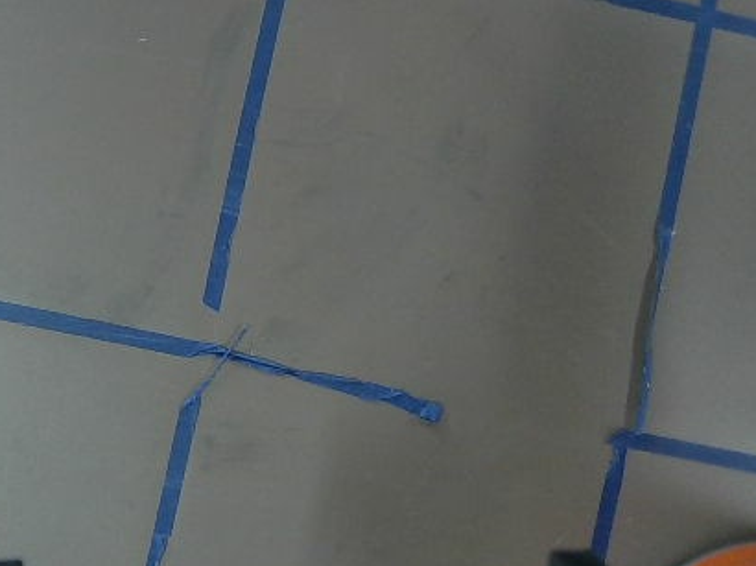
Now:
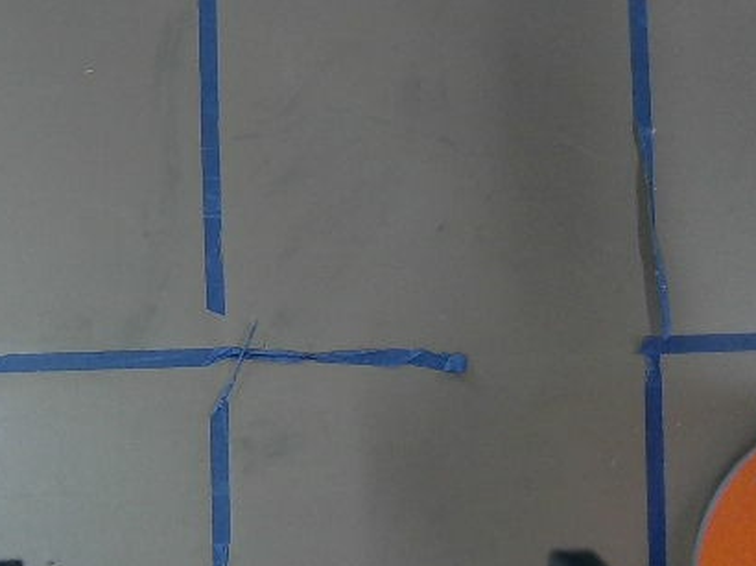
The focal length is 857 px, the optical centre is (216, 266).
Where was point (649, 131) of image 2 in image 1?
[670, 232]
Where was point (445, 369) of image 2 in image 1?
[419, 415]
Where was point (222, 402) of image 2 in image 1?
[195, 397]
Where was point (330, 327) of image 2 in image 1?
[319, 348]
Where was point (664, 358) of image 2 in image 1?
[630, 453]
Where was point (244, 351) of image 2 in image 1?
[229, 351]
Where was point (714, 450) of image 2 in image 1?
[656, 553]
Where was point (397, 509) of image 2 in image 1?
[341, 540]
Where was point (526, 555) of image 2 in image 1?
out of view
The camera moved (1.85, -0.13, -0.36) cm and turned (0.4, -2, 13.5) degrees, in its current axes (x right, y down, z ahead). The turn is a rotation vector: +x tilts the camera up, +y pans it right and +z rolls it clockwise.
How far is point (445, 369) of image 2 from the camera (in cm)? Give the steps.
Match in image 1: (419, 415)
Lens distortion: small
With the camera's turn undone = (419, 415) rotated by (-0.4, 2, -13.5) degrees = (481, 367)
Shift in x = 481 − 445 = 36 px
Pixels from centre = 481 − 216 = 265 px
Depth = (focal length × move right − pixels from centre × move ahead) ÷ shift = (857 × 1.85 − 265 × (-0.36)) ÷ 36 = (1585.45 − (-95.4)) ÷ 36 = 1680.85 ÷ 36 = 46.7 cm
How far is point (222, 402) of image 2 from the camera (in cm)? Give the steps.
Match in image 1: (195, 397)
Lens distortion: small
With the camera's turn undone = (195, 397) rotated by (-0.4, 2, -13.5) degrees = (257, 401)
Shift in x = 257 − 222 = 35 px
Pixels from centre = 257 − 216 = 41 px
Depth = (focal length × move right − pixels from centre × move ahead) ÷ shift = (857 × 1.85 − 41 × (-0.36)) ÷ 35 = (1585.45 − (-14.76)) ÷ 35 = 1600.21 ÷ 35 = 45.7 cm
